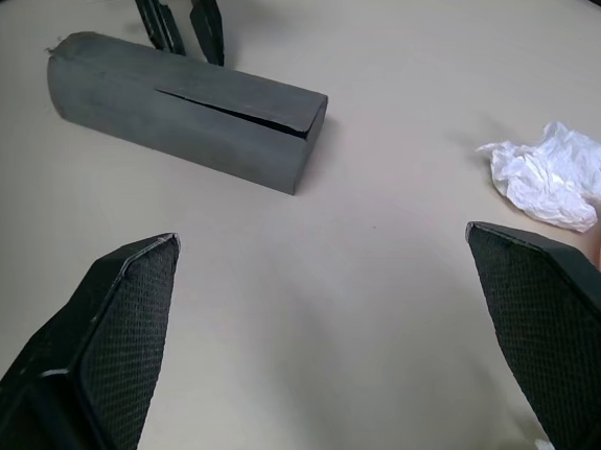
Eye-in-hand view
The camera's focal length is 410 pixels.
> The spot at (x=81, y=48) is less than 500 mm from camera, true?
Yes.
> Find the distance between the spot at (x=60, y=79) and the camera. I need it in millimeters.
Approximately 220 mm.
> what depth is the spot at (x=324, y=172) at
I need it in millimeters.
Approximately 244 mm.
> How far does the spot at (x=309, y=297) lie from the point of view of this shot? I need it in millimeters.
Approximately 198 mm.
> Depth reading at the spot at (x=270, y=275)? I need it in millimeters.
Approximately 202 mm.
